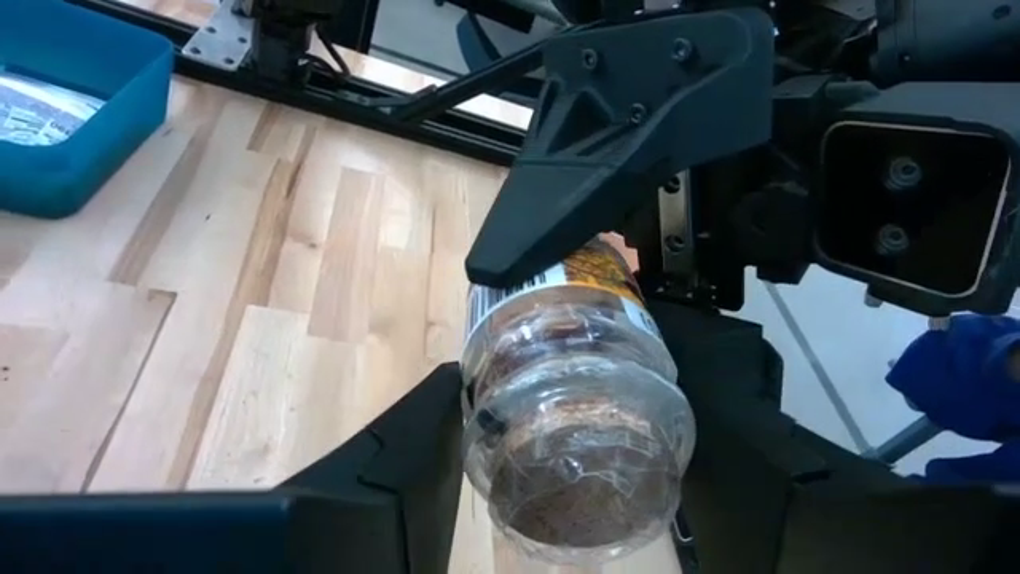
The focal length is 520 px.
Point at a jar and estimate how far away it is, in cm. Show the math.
Location: (576, 423)
Opposite edges: (463, 447), (674, 379)
Apparent size = √((674 − 463)² + (447 − 379)²) = 222 px
Real size ≈ 3.4 cm
Distance = focal length × real size ÷ apparent size = 520 × 3.4 ÷ 222 = 8.0 cm
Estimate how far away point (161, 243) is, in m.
0.376
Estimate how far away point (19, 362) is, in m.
0.289
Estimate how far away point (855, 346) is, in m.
2.298
